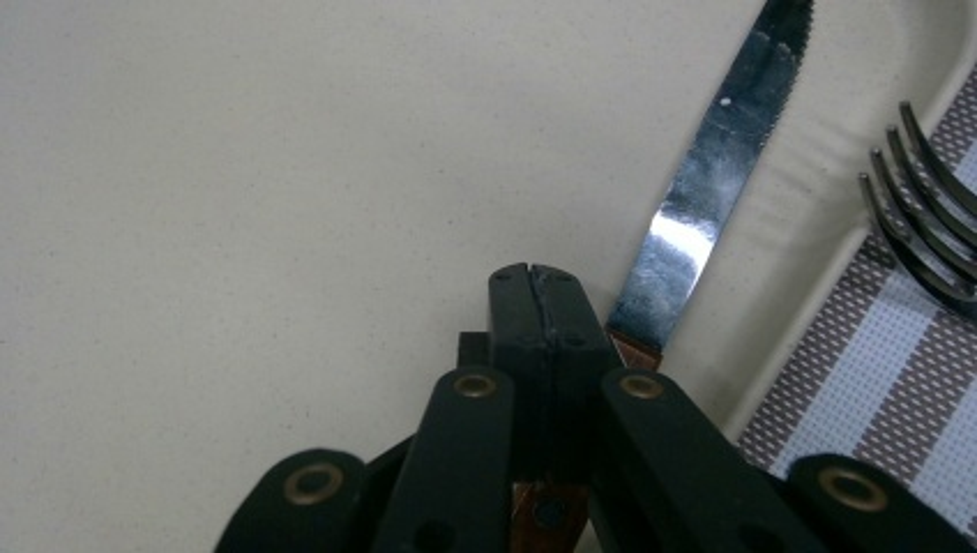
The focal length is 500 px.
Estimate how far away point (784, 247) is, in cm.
10.9
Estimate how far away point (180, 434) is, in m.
0.118
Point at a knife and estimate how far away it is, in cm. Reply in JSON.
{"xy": [747, 102], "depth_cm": 11.8}
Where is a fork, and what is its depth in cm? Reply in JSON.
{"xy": [920, 201], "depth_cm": 10.1}
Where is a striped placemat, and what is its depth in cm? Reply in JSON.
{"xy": [869, 399], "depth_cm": 10.3}
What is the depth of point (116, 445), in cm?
12.0
